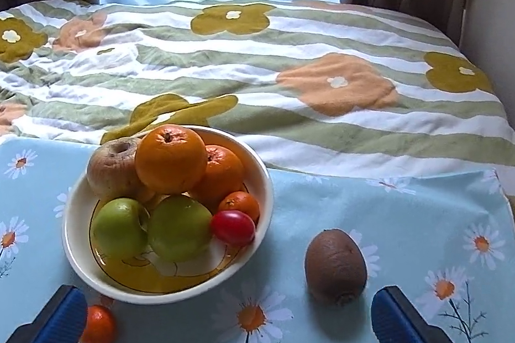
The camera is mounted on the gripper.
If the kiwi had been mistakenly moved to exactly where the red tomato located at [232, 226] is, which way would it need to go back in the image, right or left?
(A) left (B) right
B

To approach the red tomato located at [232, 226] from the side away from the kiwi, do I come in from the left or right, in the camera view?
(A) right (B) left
B

